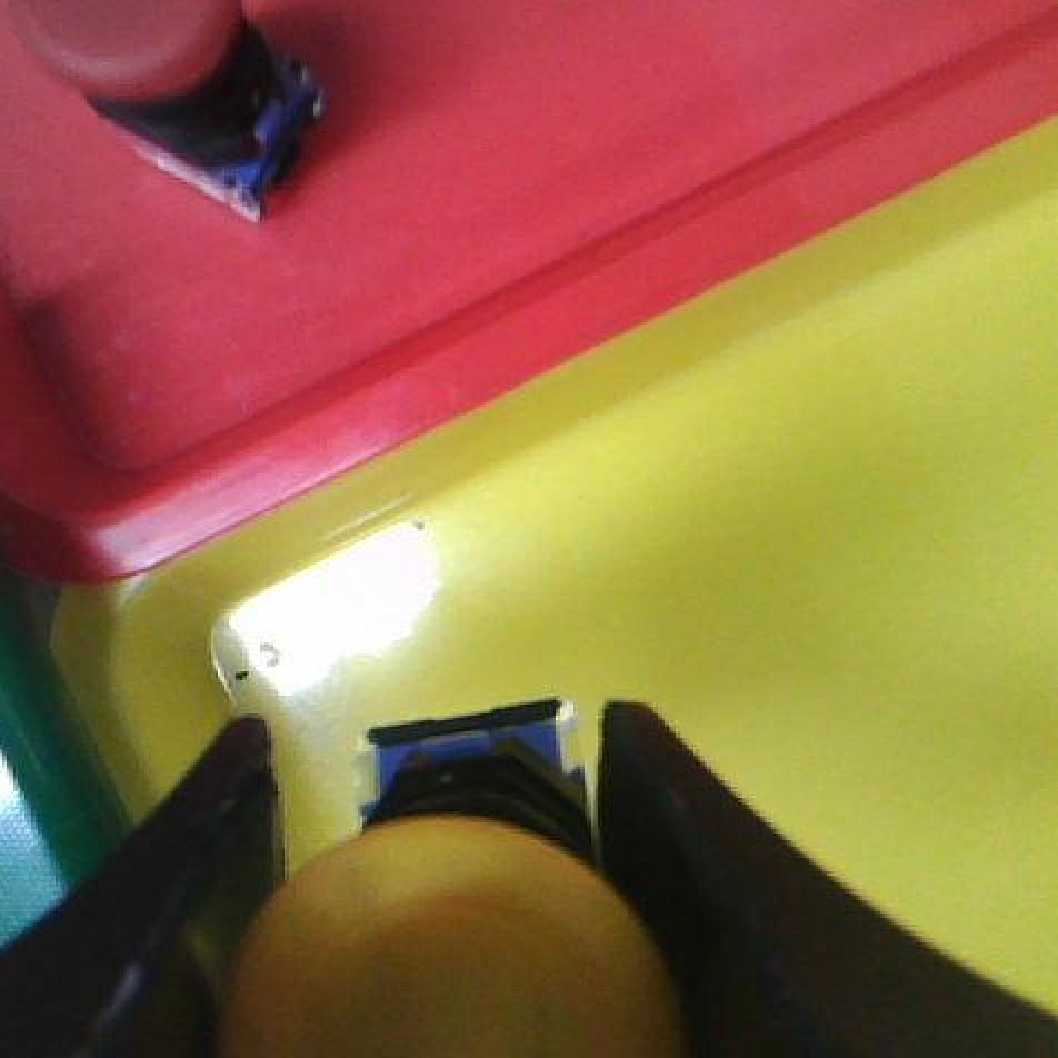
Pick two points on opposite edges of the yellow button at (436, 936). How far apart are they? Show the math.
True size ≈ 3.1 cm
Edges: (245, 936), (650, 936)
Apparent size = 650 - 245 = 405 px
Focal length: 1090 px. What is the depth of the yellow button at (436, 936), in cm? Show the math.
Depth = focal length * true size / apparent size = 1090 * 3.1 / 405 = 8.3 cm
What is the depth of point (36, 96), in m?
0.250
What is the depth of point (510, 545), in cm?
23.9
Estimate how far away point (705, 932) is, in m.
0.077
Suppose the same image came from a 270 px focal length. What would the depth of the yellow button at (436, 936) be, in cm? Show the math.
Depth = focal length * true size / apparent size = 270 * 3.1 / 405 = 2.1 cm
